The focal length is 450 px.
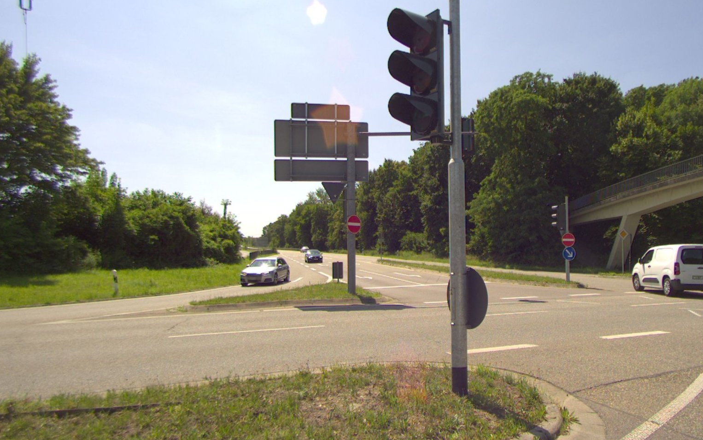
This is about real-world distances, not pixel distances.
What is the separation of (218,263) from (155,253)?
4612mm

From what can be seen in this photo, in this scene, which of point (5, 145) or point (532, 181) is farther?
point (532, 181)

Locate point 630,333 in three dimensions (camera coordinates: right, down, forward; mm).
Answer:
(4682, 1818, 7192)

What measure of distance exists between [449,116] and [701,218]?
132 feet

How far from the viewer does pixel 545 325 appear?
8.45 m

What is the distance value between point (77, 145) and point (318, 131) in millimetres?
18301

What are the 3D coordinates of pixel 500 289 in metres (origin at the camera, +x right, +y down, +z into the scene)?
(5.71, 2.56, 16.87)

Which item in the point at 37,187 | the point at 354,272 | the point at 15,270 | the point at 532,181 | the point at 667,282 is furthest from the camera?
the point at 532,181

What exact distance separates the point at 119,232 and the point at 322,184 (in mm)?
18237

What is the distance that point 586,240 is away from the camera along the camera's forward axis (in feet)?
144

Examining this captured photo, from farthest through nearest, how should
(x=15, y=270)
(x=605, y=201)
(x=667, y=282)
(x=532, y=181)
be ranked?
(x=532, y=181)
(x=605, y=201)
(x=15, y=270)
(x=667, y=282)

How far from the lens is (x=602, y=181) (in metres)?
41.3

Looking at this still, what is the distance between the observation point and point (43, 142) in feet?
79.4

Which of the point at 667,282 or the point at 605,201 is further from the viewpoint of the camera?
the point at 605,201

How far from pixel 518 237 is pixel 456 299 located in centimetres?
3950

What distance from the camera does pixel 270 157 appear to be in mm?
15627

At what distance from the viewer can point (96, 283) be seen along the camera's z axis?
20227mm

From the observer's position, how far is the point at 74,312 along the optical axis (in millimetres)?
12451

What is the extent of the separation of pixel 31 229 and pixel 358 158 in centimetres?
1812

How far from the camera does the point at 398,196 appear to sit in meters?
76.7

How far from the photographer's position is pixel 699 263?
1398cm

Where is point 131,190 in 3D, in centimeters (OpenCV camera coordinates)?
(-1552, -201, 3378)
